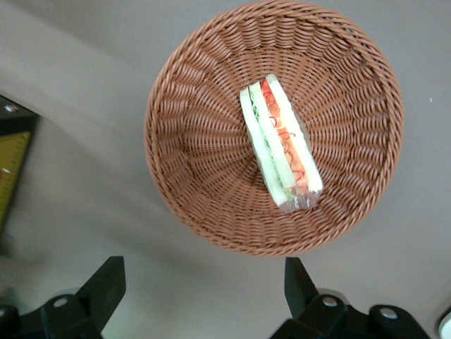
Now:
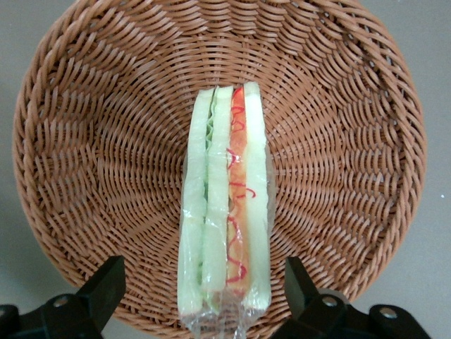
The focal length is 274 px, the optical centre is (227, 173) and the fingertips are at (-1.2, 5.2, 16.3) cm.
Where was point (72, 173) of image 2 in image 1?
[179, 170]
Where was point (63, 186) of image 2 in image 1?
[177, 179]
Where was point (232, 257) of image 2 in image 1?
[294, 169]
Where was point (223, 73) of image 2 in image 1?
[250, 75]
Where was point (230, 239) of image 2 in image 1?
[290, 161]
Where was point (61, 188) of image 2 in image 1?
[177, 180]
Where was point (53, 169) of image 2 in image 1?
[170, 170]
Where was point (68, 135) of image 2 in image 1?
[171, 148]
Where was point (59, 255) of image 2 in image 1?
[190, 220]
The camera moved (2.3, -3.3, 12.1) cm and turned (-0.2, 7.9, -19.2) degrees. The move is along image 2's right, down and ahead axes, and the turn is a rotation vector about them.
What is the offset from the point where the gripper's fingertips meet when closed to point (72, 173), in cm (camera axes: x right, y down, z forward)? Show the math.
In image 1: (179, 170)
Lens distortion: small
Without the rotation = (179, 170) rotated by (0.2, -7.9, 19.2) degrees = (144, 146)
Shift in x = 144 - 72 = 72 px
Pixels from centre = 144 - 227 = -83 px
Depth = (focal length * move right - pixels from centre * move ahead) / shift = (274 * 2.3 - (-83) * 12.1) / 72 = (630.2 - (-1004.3)) / 72 = 1634.5 / 72 = 22.7 cm
Right of the camera = (x - centre x) * depth / focal length = (72 - 227) * 22.7 / 274 = -12.8 cm
Down from the camera = (y - centre y) * depth / focal length = (173 - 173) * 22.7 / 274 = 0.0 cm
From the fingertips = (right, down, depth) - fingertips = (-12.8, 0.0, 22.7) - (-1.2, 5.2, 16.3) = (-11.6, -5.2, 6.4) cm
Is that point where the fingertips would close? no
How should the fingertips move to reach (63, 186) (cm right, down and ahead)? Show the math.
In image 1: (177, 179)
Lens distortion: small
Without the rotation = (177, 179) rotated by (0.2, -7.9, 19.2) degrees = (138, 154)
Shift in x = 138 - 63 = 75 px
Pixels from centre = 138 - 227 = -89 px
Depth = (focal length * move right - pixels from centre * move ahead) / shift = (274 * 2.3 - (-89) * 12.1) / 75 = (630.2 - (-1076.9)) / 75 = 1707.1 / 75 = 22.8 cm
Right of the camera = (x - centre x) * depth / focal length = (63 - 227) * 22.8 / 274 = -13.6 cm
Down from the camera = (y - centre y) * depth / focal length = (186 - 173) * 22.8 / 274 = 1.1 cm
From the fingertips = (right, down, depth) - fingertips = (-13.6, 1.1, 22.8) - (-1.2, 5.2, 16.3) = (-12.4, -4.1, 6.5) cm
Is that point where the fingertips would close? no
